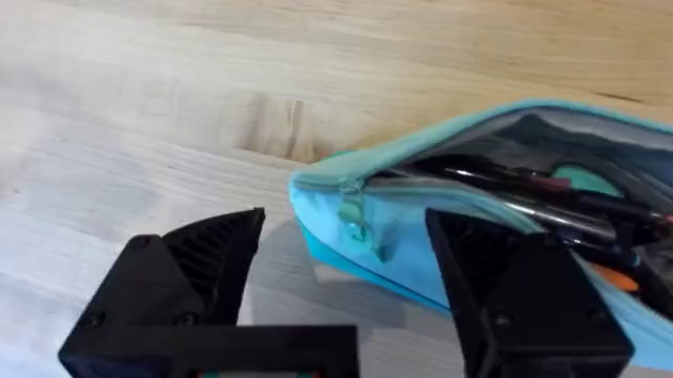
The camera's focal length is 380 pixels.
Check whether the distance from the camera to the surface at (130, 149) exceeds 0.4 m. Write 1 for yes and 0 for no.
0
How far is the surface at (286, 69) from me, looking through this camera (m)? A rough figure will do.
I'd estimate 0.30 m.
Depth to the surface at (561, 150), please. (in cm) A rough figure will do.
The camera is 21 cm from the surface at (561, 150).
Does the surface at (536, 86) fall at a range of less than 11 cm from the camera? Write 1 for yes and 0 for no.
0
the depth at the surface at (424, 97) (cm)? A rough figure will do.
27 cm from the camera.
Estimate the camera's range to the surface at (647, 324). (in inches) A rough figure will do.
It's about 7 in away.
